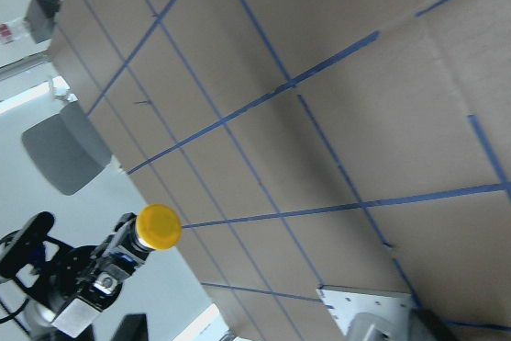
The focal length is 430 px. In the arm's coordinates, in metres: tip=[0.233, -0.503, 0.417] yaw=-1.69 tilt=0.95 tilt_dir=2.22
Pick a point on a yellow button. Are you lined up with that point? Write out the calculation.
Yellow button: at (157, 221)
Spot straight below the gripper: right of the picture
Offset right in the picture ≈ -0.245 m
Offset up in the picture ≈ -0.198 m
Picture right, in the arm's axes = (cos(yaw), sin(yaw)) = (cos(-1.69), sin(-1.69)) = (-0.119, -0.993)
Picture up, in the arm's axes = (-sin(yaw), cos(yaw)) = (0.993, -0.119)
Move = offset right × picture right + offset up × picture up = -0.245 × (-0.119, -0.993) + (-0.198) × (0.993, -0.119) = (-0.167, 0.267) m
New position = tip + move = (0.233, -0.503) + (-0.167, 0.267) = (0.066, -0.236) m
Distance to move = √((-0.167)² + 0.267²) = 0.315 m
Lined up (within 0.02 m)? 0.315 ≥ 0.02, so no
